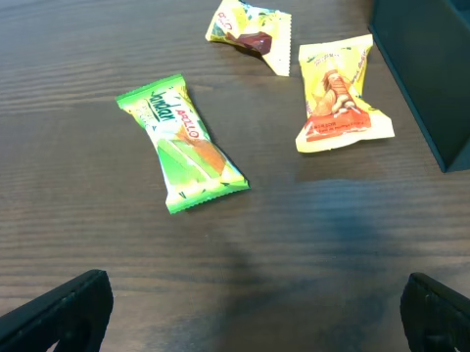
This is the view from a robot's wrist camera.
If the photo is cropped starting at the upper edge, would the green packet at (x=203, y=176) be removed before the crinkly yellow snack packet at (x=253, y=27)?
=> no
In top-left-origin pixel coordinates, would checking whether the y of the crinkly yellow snack packet at (x=253, y=27) is below the y of the green packet at (x=203, y=176) numerically return true?
=> yes
